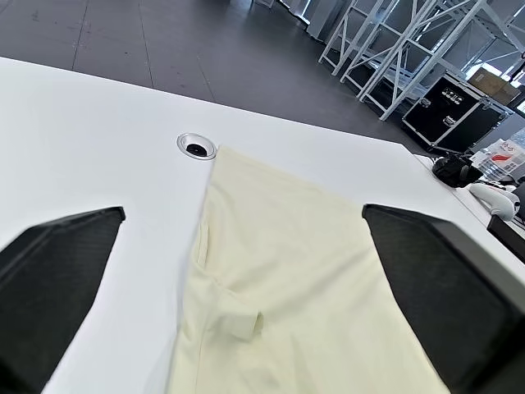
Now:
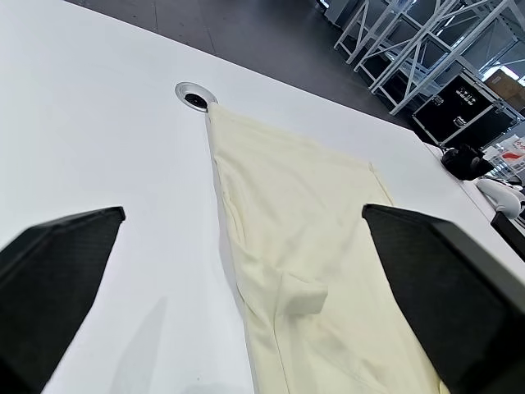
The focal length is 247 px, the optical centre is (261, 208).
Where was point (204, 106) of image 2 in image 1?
[204, 154]
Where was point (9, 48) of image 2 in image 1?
[23, 125]
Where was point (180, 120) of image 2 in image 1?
[184, 172]
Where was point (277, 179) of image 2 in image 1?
[277, 216]
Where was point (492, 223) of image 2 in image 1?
[488, 228]
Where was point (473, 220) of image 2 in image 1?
[469, 225]
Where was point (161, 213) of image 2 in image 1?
[176, 269]
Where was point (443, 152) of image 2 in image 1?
[433, 161]
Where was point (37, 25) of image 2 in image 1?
[45, 97]
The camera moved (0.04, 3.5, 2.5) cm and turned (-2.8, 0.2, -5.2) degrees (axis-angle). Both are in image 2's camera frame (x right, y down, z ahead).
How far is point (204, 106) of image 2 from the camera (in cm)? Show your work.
Match in image 1: (204, 154)
Lens distortion: small
Corrected for the turn = (204, 154) rotated by (2.8, -0.2, 5.2) degrees = (208, 136)
Disparity in y = 136 - 106 = 30 px
Pixels from centre = 136 - 208 = -72 px
Depth = (focal length * move down - pixels from centre * move ahead) / disparity = (247 * 3.5 - (-72) * 2.5) / 30 = (864.5 - (-180)) / 30 = 1044.5 / 30 = 34.8 cm
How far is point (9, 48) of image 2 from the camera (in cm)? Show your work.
Match in image 1: (23, 125)
Lens distortion: too large to triangulate
Estimated depth ~ 25.0 cm
